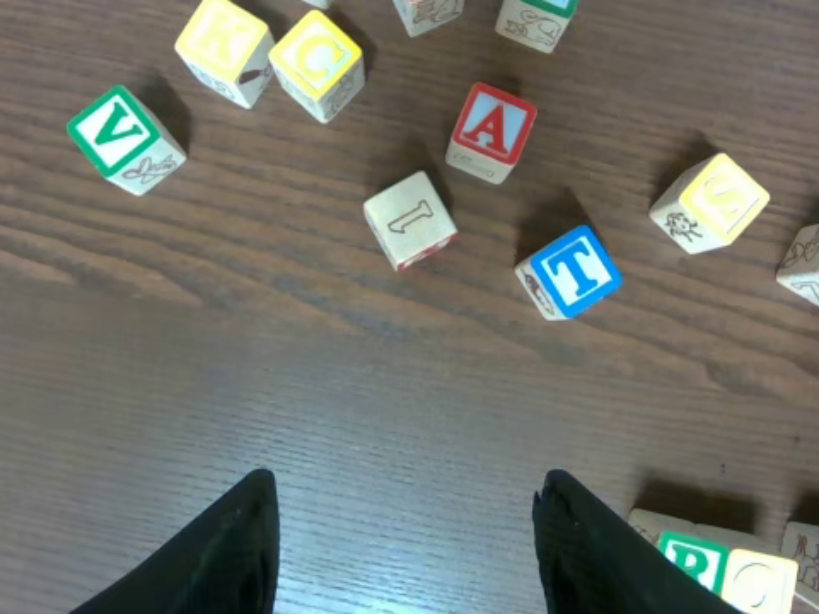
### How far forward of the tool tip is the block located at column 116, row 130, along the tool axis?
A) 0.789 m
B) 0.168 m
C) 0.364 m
B)

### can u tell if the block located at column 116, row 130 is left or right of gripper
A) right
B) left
B)

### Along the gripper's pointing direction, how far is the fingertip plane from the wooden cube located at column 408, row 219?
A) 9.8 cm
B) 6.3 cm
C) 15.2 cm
C)

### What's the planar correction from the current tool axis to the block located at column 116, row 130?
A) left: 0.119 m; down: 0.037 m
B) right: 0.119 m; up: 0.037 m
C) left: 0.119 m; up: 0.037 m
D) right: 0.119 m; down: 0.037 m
C)

